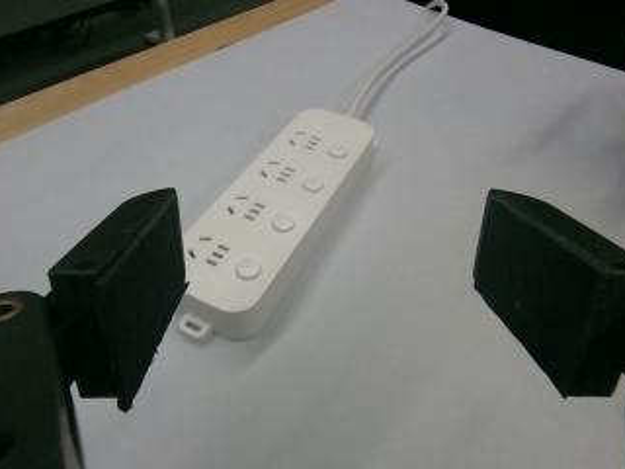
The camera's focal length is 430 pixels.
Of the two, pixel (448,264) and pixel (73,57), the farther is pixel (73,57).
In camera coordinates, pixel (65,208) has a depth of 32.9 cm.
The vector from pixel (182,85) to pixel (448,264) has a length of 33.6 cm.
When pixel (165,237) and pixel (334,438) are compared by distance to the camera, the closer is pixel (165,237).
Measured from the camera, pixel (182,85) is 45.4 cm away.
